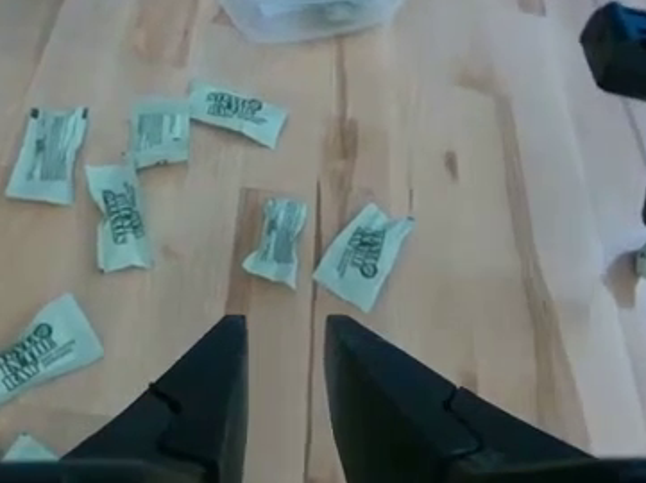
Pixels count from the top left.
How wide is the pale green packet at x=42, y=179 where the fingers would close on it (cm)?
3.1 centimeters
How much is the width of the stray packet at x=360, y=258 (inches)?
1.3 inches
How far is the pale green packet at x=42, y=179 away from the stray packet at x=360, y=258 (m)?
0.173 meters
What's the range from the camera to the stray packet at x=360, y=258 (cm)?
30.8 centimeters
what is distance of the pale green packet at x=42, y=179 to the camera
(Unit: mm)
306 millimeters
